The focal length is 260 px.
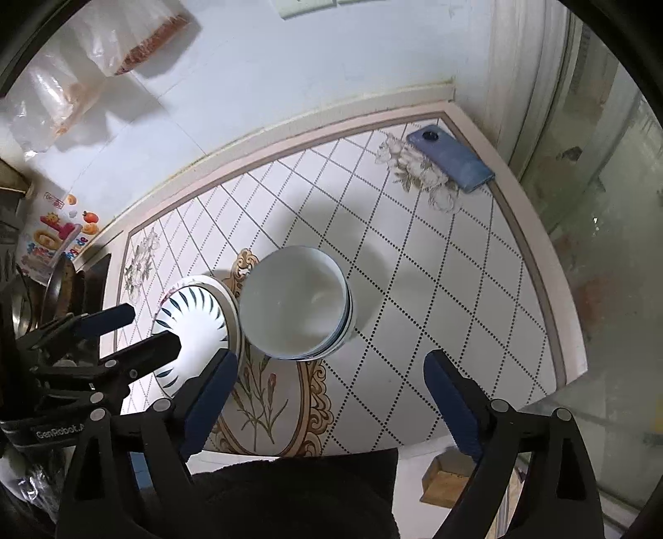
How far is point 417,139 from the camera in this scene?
384mm

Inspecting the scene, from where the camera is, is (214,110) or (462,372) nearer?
(462,372)

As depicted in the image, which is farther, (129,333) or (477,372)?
(129,333)

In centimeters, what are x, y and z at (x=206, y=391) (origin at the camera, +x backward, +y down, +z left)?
(-7.9, 4.0, 4.4)

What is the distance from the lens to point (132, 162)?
414 millimetres

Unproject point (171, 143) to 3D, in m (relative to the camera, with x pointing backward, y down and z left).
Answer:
(-0.416, -0.297, 0.342)

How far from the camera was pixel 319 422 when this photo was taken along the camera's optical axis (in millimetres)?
293

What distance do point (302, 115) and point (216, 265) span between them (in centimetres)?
34.0

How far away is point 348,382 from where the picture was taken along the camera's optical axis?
30.1 cm

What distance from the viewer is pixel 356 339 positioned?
31.6cm

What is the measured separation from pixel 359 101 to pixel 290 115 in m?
0.141

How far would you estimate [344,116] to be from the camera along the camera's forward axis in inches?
17.58

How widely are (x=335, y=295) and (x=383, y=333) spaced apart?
77 mm

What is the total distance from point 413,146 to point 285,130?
0.260 metres

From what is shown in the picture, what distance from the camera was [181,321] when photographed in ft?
1.235

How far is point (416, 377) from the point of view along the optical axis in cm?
28.1

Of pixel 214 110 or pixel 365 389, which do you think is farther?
pixel 214 110
